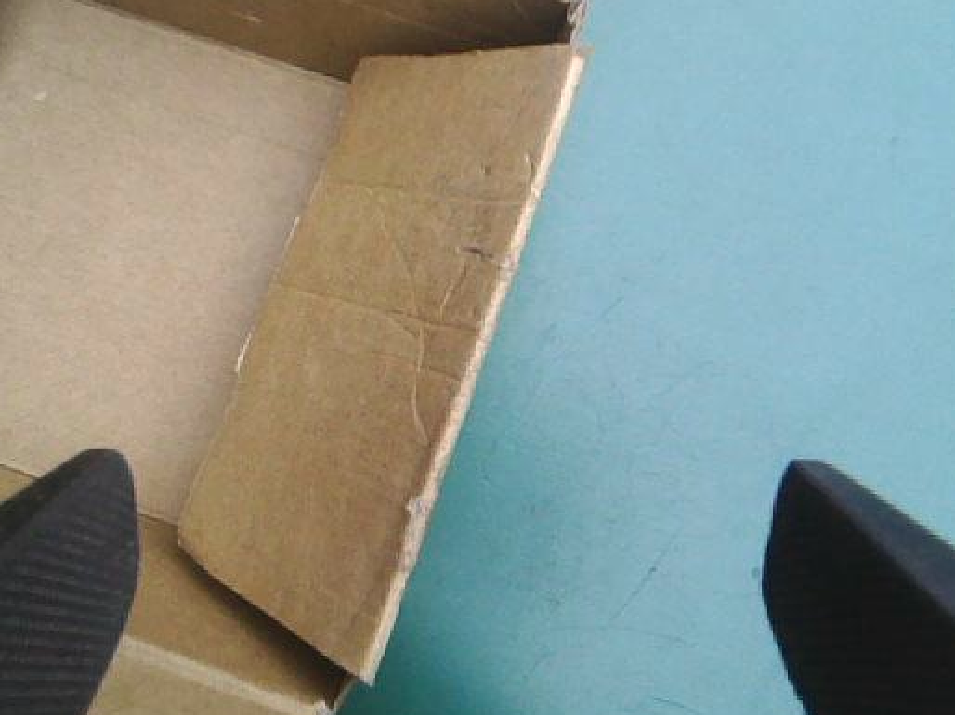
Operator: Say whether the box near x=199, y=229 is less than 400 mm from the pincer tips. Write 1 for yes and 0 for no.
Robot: 1
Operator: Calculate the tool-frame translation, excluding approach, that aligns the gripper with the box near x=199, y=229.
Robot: left: 88 mm / down: 25 mm
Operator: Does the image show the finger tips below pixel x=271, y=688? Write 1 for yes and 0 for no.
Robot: 0
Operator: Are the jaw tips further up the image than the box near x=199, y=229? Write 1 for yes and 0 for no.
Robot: 0
